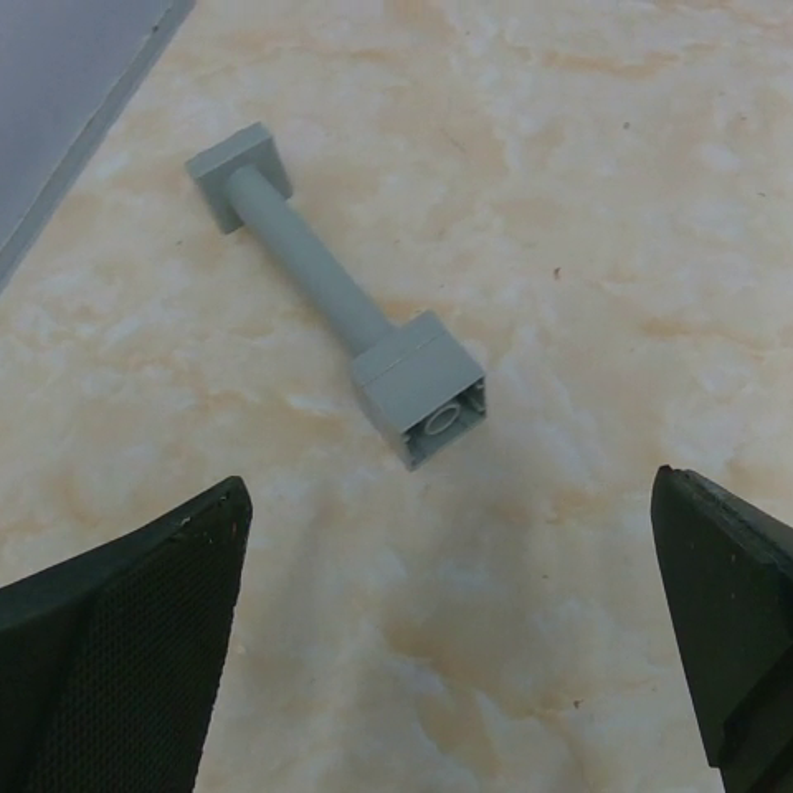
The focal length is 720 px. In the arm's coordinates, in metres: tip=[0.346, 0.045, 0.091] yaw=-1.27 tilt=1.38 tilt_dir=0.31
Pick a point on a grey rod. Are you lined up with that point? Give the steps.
Grey rod: pixel (336, 298)
Where the gripper would land if it went straight down: (471, 580)
Gap right in the image ≈ -0.043 m
Gap up in the image ≈ 0.085 m
Image right, in the arm's axes = (cos(yaw), sin(yaw)) = (cos(-1.27), sin(-1.27)) = (0.296, -0.955)
Image up, in the arm's axes = (-sin(yaw), cos(yaw)) = (0.955, 0.296)
Move = gap right × image right + gap up × image up = -0.043 × (0.296, -0.955) + 0.085 × (0.955, 0.296) = (0.068, 0.066) m
Goal = tip + move = (0.346, 0.045) + (0.068, 0.066) = (0.414, 0.111) m
Distance to move = √(0.068² + 0.066²) = 0.095 m
Lined up (within 0.02 m)? 0.095 ≥ 0.02, so no
